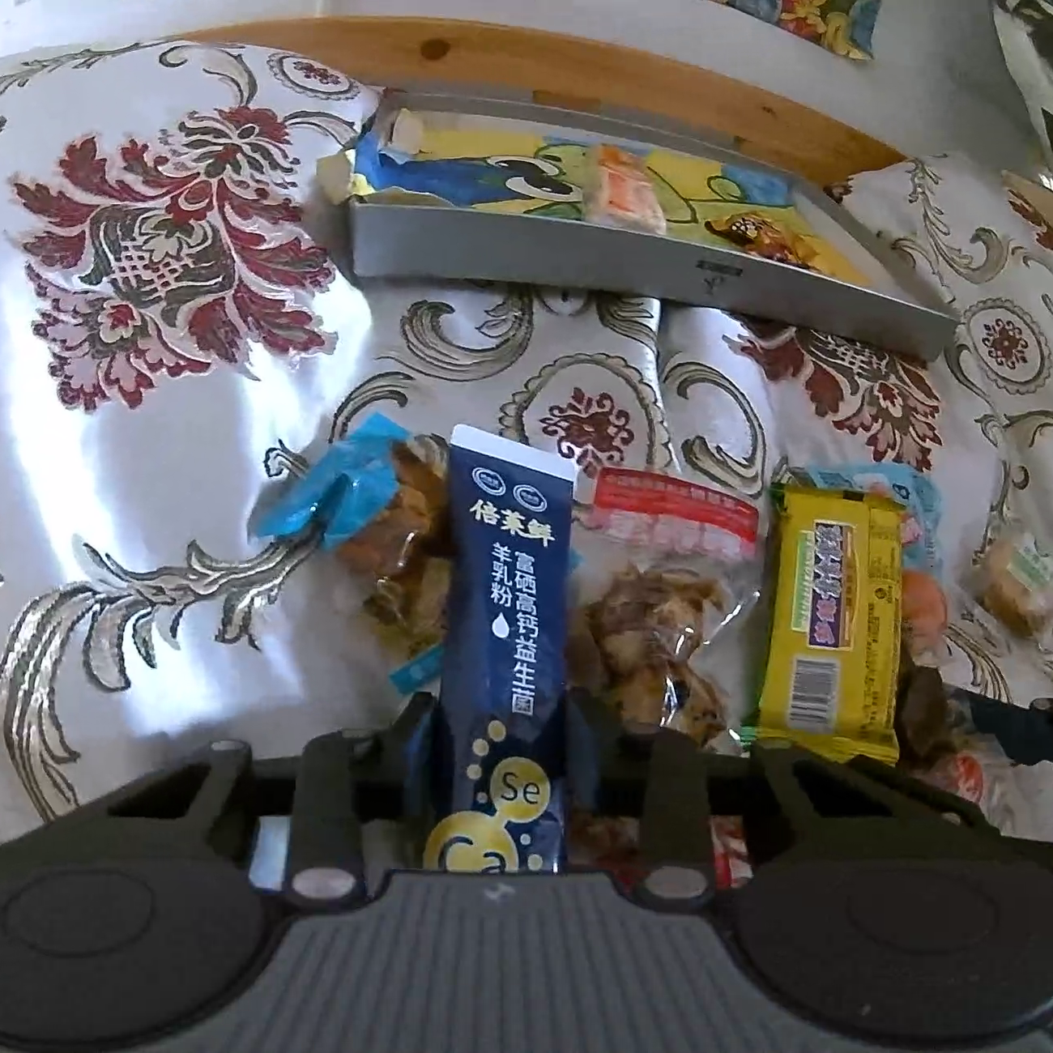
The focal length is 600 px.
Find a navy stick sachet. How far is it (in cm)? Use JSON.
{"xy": [509, 641], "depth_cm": 15.0}
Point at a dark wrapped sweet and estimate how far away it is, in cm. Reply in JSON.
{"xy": [748, 231], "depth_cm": 31.9}
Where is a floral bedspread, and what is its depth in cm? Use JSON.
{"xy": [116, 454], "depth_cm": 15.5}
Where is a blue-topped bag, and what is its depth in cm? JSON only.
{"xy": [367, 518], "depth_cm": 16.9}
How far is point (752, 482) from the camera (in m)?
0.217
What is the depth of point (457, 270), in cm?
24.4
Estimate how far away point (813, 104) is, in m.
0.416
